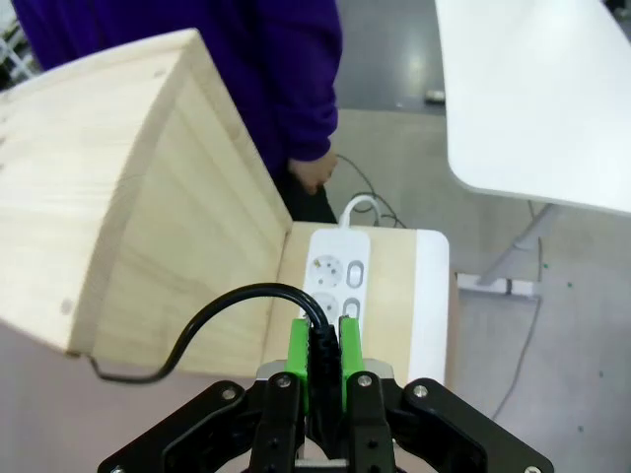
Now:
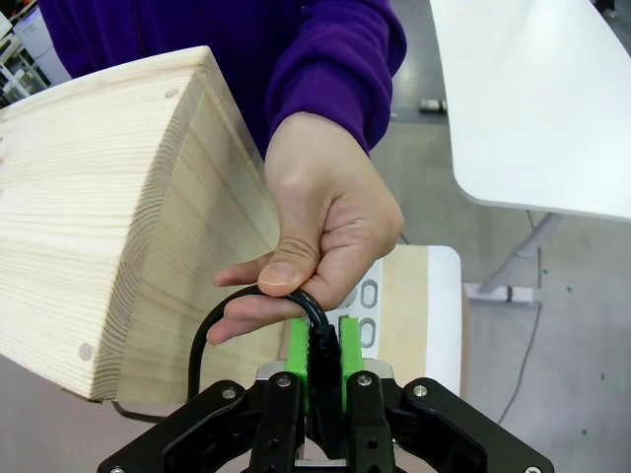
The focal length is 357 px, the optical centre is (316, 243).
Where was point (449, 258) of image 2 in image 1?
[437, 243]
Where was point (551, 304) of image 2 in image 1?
[551, 298]
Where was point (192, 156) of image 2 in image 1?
[177, 131]
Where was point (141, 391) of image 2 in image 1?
[119, 350]
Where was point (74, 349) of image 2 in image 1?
[55, 304]
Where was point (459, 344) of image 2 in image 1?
[446, 328]
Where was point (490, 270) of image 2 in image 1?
[490, 262]
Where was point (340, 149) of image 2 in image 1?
moved
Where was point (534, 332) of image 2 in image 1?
[533, 326]
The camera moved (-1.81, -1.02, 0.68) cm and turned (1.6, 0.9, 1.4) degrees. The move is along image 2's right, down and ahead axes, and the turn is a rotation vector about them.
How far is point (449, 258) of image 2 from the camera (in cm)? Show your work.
Same point in image 1: (437, 243)
Lens distortion: too large to triangulate
Estimated depth ≈ 41.2 cm
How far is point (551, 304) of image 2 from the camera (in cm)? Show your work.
Same point in image 1: (551, 298)
Lens distortion: too large to triangulate
Estimated depth ≈ 121.1 cm
